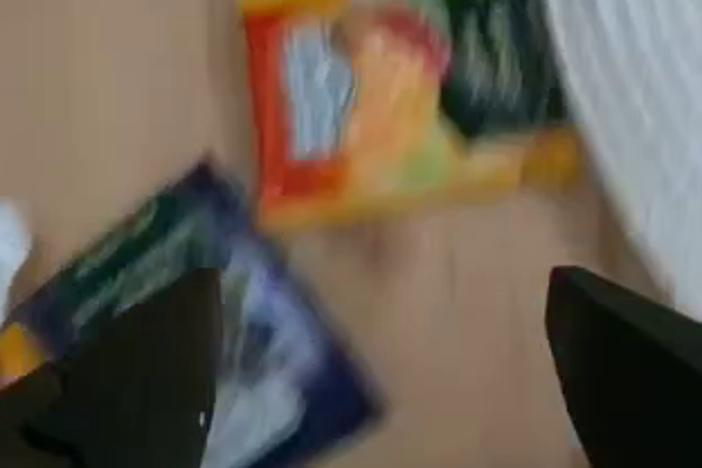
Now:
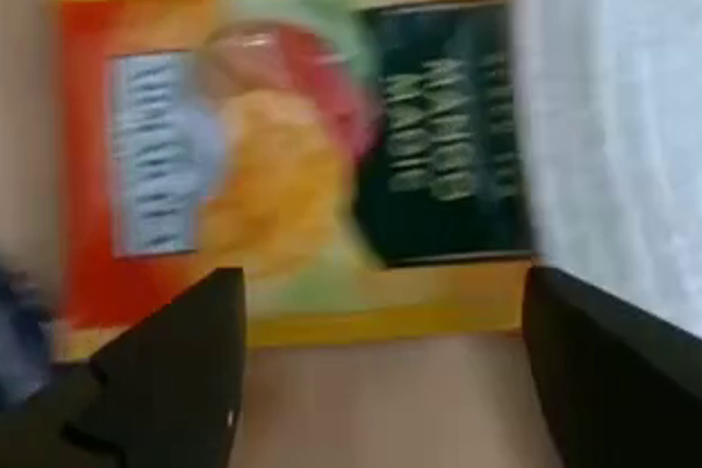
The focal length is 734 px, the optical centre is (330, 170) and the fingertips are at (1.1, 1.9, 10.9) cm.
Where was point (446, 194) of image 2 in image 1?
[504, 98]
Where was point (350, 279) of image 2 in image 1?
[446, 162]
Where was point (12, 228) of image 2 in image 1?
[224, 147]
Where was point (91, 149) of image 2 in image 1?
[269, 96]
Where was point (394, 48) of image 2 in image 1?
[461, 11]
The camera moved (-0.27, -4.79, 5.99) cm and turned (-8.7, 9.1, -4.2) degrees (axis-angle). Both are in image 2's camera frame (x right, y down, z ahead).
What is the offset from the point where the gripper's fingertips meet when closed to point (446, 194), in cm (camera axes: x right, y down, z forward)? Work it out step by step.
Match in image 1: (504, 98)
Lens distortion: small
Corrected for the turn = (504, 98) rotated by (8.7, -9.1, 4.2) degrees = (396, -5)
Disparity in y = -5 - 194 = -199 px
Pixels from centre = -5 - 170 = -175 px
Depth = (focal length * move down - pixels from centre * move ahead) / disparity = (734 * (-4.79) - (-175) * 5.99) / (-199) = (-3515.86 - (-1048.25)) / (-199) = -2467.61 / (-199) = 12.4 cm
Right of the camera = (x - centre x) * depth / focal length = (446 - 330) * 12.4 / 734 = 2.0 cm
Down from the camera = (y - centre y) * depth / focal length = (194 - 170) * 12.4 / 734 = 0.4 cm
From the fingertips = (right, down, depth) - fingertips = (2.0, 0.4, 12.4) - (1.1, 1.9, 10.9) = (0.9, -1.5, 1.5) cm
If I closed now, would that point be between the fingertips? no
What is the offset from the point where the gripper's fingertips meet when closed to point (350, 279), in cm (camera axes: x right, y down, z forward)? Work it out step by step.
Match in image 1: (446, 162)
Lens distortion: small
Corrected for the turn = (446, 162) rotated by (8.7, -9.1, 4.2) degrees = (333, 54)
Disparity in y = 54 - 279 = -225 px
Pixels from centre = 54 - 170 = -116 px
Depth = (focal length * move down - pixels from centre * move ahead) / disparity = (734 * (-4.79) - (-116) * 5.99) / (-225) = (-3515.86 - (-694.84)) / (-225) = -2821.02 / (-225) = 12.5 cm
Right of the camera = (x - centre x) * depth / focal length = (350 - 330) * 12.5 / 734 = 0.3 cm
Down from the camera = (y - centre y) * depth / focal length = (279 - 170) * 12.5 / 734 = 1.9 cm
From the fingertips = (right, down, depth) - fingertips = (0.3, 1.9, 12.5) - (1.1, 1.9, 10.9) = (-0.8, 0.0, 1.6) cm
If I closed now, would that point be between the fingertips? maybe
